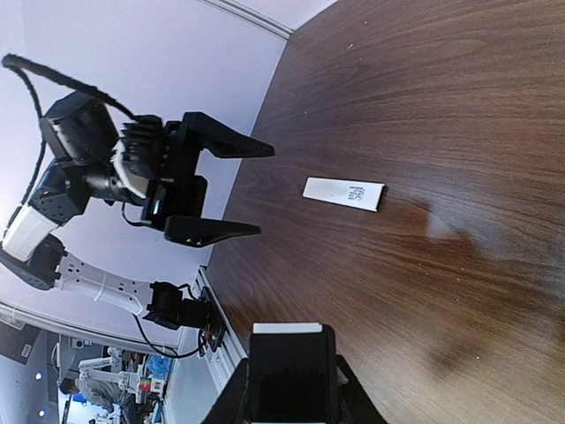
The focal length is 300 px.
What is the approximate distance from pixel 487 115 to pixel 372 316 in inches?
8.01

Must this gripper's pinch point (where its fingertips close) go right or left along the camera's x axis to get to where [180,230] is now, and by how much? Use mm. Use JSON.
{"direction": "left", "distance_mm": 87}

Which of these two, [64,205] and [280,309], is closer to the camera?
[64,205]

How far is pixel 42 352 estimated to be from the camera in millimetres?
2849

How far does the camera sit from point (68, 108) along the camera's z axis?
0.677ft

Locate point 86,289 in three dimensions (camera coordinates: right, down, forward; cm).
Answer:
(-36.7, 14.5, 45.3)

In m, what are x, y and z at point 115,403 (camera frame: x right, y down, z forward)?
(-1.887, 2.120, 2.440)

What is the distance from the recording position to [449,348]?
0.179 meters

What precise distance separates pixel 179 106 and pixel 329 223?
56.6 centimetres

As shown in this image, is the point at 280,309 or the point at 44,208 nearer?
the point at 44,208

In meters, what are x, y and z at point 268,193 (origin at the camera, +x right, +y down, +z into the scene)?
(-0.033, -0.031, 0.543)

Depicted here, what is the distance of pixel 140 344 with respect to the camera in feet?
2.471

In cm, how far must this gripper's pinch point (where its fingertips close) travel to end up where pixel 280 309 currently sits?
31.5

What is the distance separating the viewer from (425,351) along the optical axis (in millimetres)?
196

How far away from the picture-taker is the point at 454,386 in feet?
0.537

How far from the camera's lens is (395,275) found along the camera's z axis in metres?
0.247

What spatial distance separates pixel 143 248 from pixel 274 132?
1.528 feet

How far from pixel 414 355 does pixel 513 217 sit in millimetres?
128

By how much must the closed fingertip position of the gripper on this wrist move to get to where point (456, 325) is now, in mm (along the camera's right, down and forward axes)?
(121, 28, 89)

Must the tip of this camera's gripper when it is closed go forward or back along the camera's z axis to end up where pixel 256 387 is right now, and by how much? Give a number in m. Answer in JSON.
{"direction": "back", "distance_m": 0.027}

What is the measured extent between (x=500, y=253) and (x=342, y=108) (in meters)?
0.302

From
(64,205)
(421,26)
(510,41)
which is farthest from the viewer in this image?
(421,26)

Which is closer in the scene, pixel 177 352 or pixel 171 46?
pixel 171 46

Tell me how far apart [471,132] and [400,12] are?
9.59 inches

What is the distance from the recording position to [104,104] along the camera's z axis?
0.753 feet

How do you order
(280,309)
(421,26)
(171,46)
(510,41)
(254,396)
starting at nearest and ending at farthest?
(254,396) → (510,41) → (421,26) → (280,309) → (171,46)

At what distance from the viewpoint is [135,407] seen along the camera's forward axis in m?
2.451
